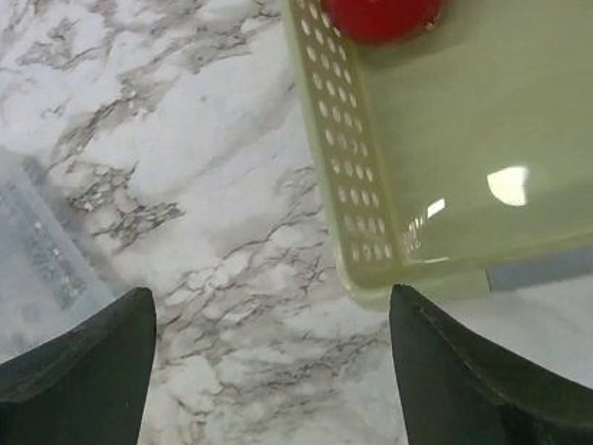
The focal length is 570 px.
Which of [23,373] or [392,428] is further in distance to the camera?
[392,428]

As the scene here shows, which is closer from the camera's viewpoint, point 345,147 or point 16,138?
point 345,147

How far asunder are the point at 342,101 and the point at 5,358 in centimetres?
36.1

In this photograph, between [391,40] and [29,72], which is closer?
[391,40]

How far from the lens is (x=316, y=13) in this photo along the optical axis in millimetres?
308

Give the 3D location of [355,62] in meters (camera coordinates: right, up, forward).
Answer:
(0.036, 0.098, 0.347)

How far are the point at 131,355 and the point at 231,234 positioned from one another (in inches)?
10.29

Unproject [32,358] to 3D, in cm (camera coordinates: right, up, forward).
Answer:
(-4.6, -2.3, 9.6)

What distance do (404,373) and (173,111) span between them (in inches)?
12.73

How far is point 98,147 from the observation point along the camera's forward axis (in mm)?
438

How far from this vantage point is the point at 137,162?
421mm

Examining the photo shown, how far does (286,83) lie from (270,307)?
14.7cm

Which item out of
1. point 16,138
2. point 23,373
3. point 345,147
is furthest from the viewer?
point 16,138

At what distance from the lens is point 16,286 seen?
463 mm

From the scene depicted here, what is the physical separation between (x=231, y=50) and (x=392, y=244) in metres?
0.18

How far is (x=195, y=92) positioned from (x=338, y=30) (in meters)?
0.12

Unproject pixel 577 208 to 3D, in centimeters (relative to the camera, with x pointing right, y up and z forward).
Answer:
(14.8, 0.7, 29.5)

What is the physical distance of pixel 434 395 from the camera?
0.331 feet

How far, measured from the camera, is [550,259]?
240 millimetres

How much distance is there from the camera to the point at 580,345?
11.58 inches

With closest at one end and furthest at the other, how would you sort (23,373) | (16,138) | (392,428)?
(23,373) → (392,428) → (16,138)

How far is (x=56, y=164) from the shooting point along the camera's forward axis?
17.97 inches

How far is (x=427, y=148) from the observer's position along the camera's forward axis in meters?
0.33
